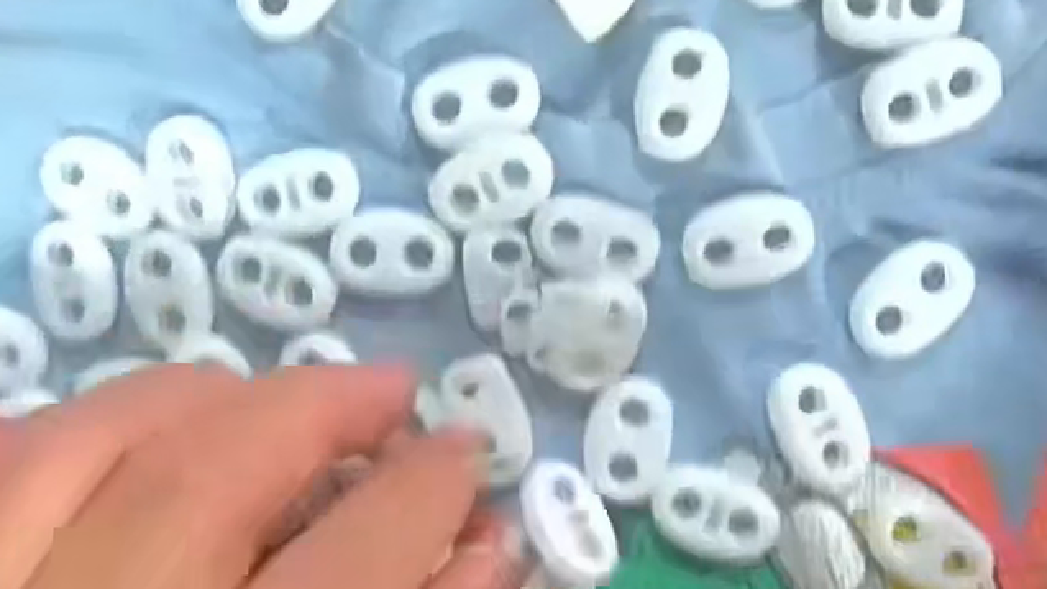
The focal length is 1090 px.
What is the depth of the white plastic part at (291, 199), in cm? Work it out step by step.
Endpoints: (235, 193), (361, 193)
Actual size: about 2.2 cm
Apparent size = 361 - 235 = 126 px
Distance = focal length * actual size / apparent size = 1090 * 2.2 / 126 = 19.0 cm
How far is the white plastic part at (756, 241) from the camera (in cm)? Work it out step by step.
Endpoints: (682, 241), (815, 241)
Actual size: about 2.3 cm
Apparent size = 815 - 682 = 133 px
Distance = focal length * actual size / apparent size = 1090 * 2.3 / 133 = 18.8 cm
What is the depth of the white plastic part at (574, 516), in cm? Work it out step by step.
Endpoints: (536, 463), (597, 586)
Actual size: about 2.4 cm
Apparent size = sqrt((597 - 536)^2 + (586 - 463)^2) = 137 px
Distance = focal length * actual size / apparent size = 1090 * 2.4 / 137 = 19.1 cm
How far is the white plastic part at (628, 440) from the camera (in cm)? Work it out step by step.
Endpoints: (629, 376), (629, 504)
Actual size: about 2.3 cm
Apparent size = 504 - 376 = 128 px
Distance = focal length * actual size / apparent size = 1090 * 2.3 / 128 = 19.6 cm
